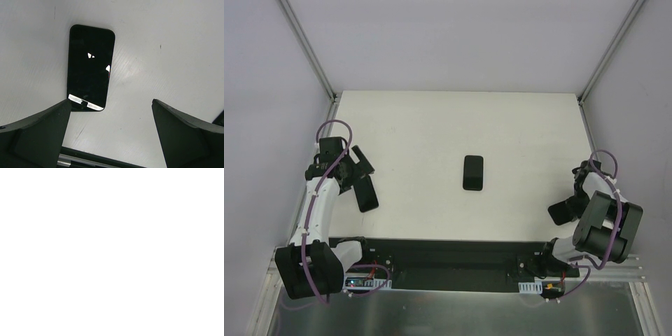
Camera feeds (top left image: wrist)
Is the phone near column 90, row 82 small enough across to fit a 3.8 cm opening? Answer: no
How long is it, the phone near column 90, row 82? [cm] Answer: ~14.5 cm
